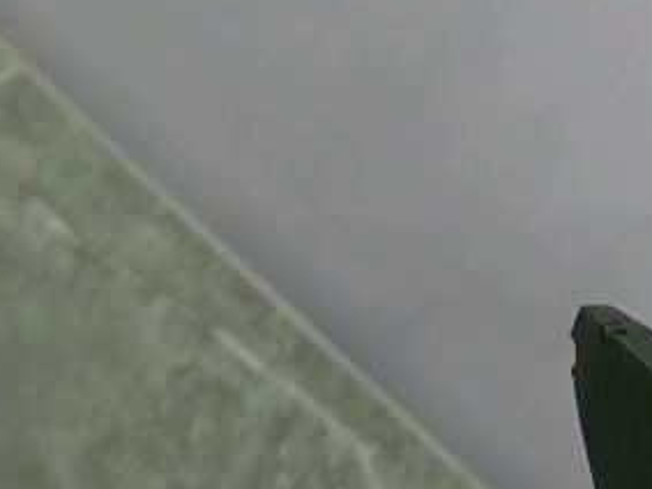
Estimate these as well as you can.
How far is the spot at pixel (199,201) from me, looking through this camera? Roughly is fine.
Approx. 560 millimetres

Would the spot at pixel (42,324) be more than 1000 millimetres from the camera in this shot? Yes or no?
No

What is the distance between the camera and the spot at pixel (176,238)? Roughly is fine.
Approx. 519 millimetres

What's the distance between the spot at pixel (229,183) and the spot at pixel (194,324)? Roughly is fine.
Approx. 93 millimetres

